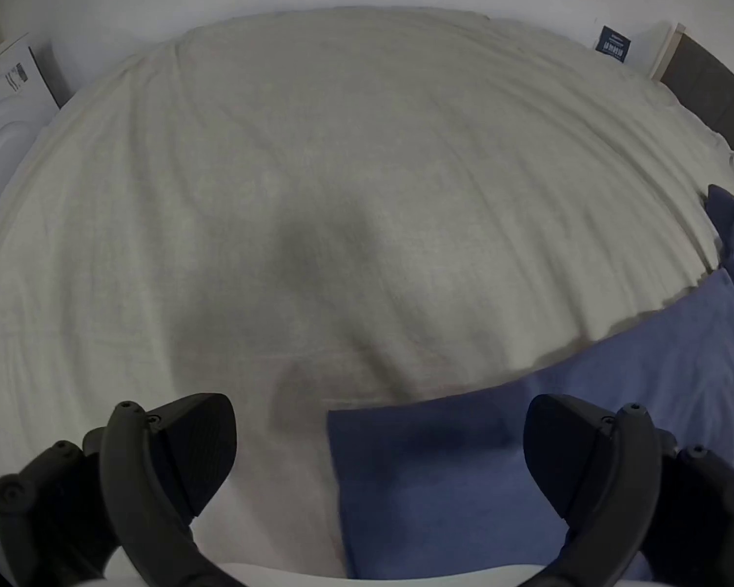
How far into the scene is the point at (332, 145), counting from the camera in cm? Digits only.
16.8

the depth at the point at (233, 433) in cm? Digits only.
8.6

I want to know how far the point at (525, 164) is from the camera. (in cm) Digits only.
16.6

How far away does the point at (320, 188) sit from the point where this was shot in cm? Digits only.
15.3

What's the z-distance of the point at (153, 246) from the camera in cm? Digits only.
13.7

